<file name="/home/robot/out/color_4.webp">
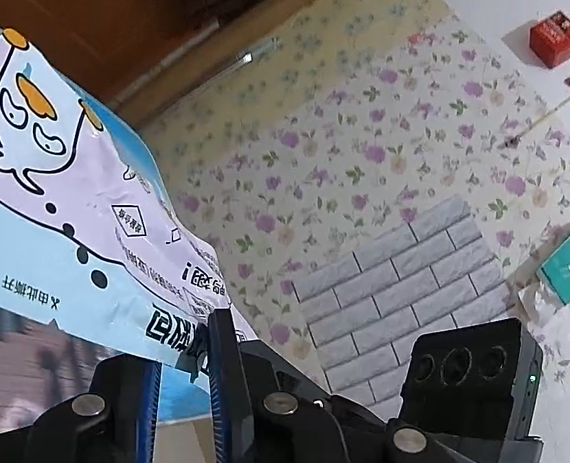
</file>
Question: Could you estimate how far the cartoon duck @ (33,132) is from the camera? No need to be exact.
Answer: 0.1 m.

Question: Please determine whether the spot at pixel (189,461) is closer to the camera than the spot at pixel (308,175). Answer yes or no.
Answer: Yes.

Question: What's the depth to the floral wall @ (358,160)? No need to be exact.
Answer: 1.4 m.

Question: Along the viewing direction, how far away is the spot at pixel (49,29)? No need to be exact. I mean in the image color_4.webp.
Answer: 1.3 m.

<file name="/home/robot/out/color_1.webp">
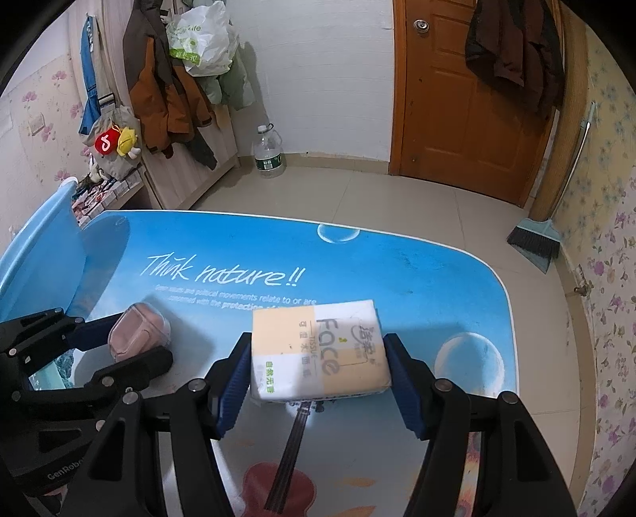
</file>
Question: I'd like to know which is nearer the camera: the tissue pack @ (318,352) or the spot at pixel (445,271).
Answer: The tissue pack @ (318,352).

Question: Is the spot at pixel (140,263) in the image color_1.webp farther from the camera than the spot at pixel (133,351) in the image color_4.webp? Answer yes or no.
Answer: Yes.

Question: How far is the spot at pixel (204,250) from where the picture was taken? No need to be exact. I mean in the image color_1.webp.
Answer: 0.2 m.

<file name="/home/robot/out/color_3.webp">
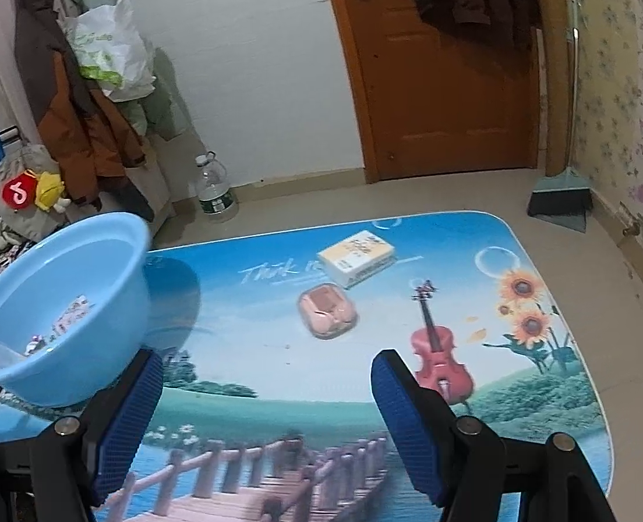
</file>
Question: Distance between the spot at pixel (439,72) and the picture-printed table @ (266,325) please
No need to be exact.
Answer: 1.4 m.

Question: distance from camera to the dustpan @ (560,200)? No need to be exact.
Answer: 1.2 m.

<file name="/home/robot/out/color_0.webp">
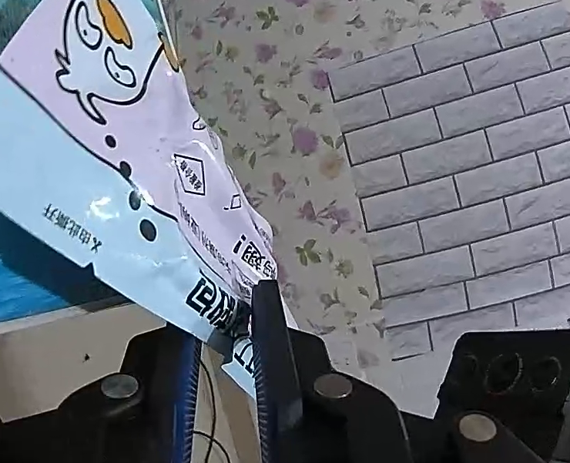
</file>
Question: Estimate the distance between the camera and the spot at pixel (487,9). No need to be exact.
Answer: 0.9 m.

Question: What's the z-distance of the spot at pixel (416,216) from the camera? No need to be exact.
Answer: 1.0 m.

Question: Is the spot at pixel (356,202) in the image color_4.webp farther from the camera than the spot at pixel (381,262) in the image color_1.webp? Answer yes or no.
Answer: Yes.

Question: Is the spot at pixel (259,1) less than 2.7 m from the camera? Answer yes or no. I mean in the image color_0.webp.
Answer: Yes.

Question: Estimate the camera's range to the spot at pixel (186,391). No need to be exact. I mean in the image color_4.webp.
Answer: 0.3 m.

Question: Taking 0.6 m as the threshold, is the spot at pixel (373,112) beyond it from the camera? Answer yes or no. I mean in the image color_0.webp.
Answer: Yes.

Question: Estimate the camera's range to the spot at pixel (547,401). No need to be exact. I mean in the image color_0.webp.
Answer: 0.2 m.

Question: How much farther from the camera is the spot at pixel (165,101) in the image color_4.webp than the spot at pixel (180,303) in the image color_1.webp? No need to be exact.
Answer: 1.5 m.

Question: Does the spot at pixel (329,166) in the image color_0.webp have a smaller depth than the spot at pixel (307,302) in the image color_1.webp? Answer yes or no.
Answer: No.

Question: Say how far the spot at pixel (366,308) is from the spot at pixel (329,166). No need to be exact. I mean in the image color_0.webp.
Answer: 0.3 m.

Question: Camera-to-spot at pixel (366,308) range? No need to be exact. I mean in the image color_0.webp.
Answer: 1.0 m.

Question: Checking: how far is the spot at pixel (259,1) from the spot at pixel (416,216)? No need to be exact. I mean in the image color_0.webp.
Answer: 0.6 m.

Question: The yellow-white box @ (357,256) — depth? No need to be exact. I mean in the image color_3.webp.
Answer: 0.3 m.

